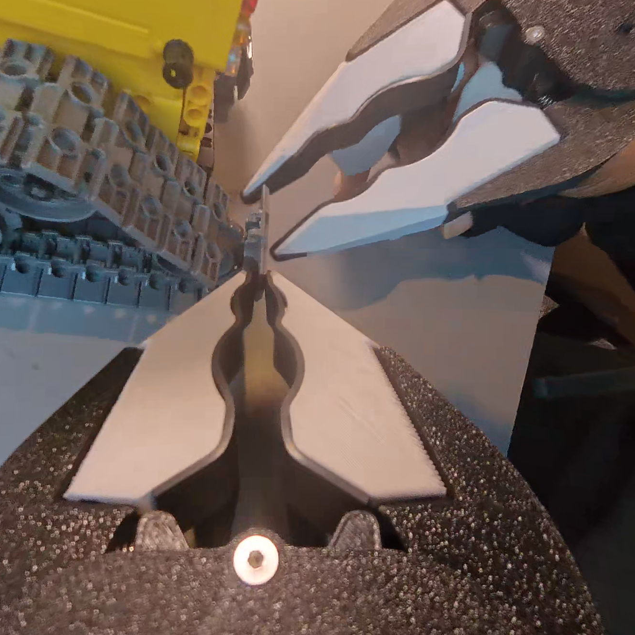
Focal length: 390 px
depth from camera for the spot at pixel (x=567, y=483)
Its depth is about 19.8 cm.
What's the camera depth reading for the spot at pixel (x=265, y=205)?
Roughly 14.6 cm from the viewpoint.
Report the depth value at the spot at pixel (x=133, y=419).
It's 7.3 cm away.
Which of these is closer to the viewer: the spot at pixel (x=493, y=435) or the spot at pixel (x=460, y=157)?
Pretty sure it's the spot at pixel (x=460, y=157).
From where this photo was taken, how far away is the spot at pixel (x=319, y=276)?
19.9 cm.
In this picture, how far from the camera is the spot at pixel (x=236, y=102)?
Somewhere near 21.6 cm.
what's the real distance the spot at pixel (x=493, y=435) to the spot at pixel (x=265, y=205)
Around 16.2 cm, point to point.
